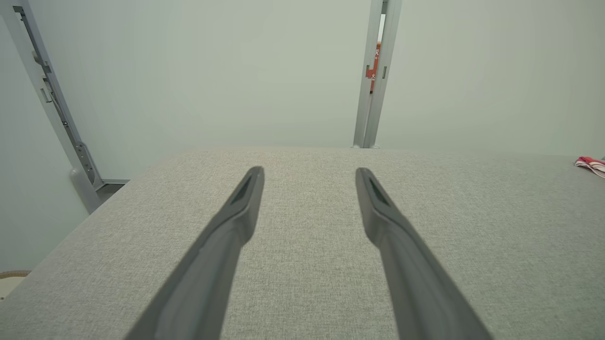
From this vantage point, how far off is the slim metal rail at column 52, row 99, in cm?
55.8 centimeters
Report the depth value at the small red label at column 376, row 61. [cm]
68.6 centimeters
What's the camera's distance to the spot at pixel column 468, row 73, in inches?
27.3 inches
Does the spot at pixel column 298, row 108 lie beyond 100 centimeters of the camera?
no
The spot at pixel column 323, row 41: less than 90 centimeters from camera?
yes
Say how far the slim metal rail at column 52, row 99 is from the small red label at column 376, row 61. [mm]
889 millimeters
